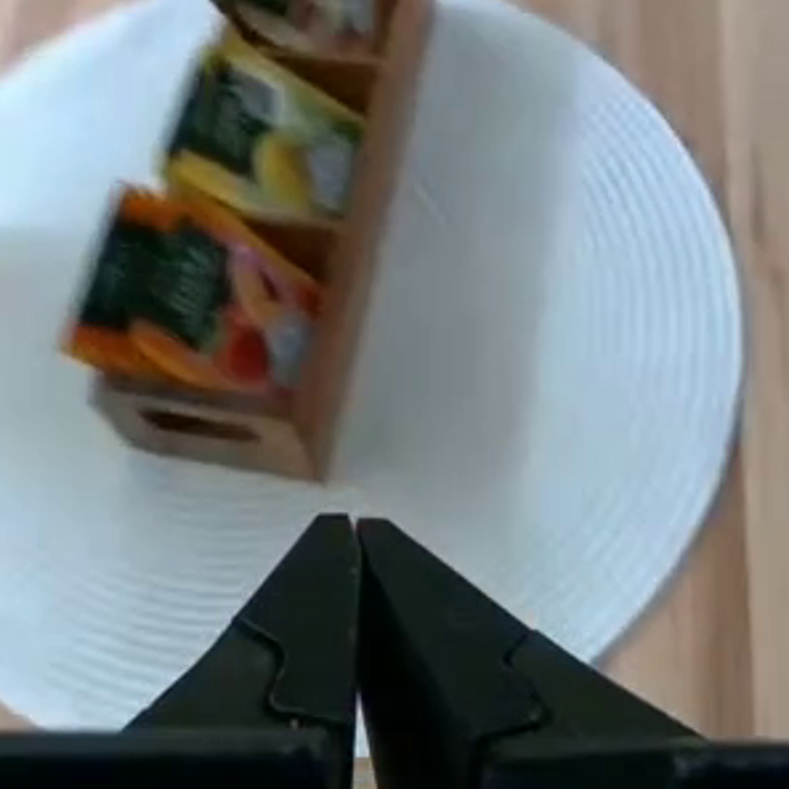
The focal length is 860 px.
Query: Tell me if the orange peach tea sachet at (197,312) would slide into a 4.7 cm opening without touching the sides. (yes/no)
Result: No.
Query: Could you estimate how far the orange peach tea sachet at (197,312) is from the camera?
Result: Roughly 11.5 in from the viewpoint.
